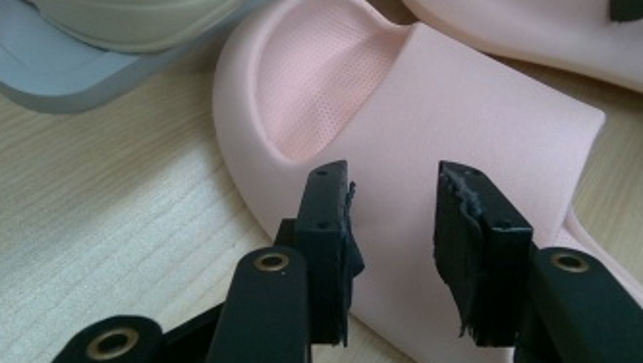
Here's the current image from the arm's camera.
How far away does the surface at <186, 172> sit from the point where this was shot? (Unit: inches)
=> 6.7 in
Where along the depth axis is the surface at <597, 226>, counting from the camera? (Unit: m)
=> 0.225 m
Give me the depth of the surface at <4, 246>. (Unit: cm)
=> 14.2 cm
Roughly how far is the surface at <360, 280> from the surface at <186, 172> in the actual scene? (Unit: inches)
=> 3.2 in
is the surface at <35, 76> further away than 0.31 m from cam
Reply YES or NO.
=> NO
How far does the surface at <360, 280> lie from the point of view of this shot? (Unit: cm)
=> 13.9 cm
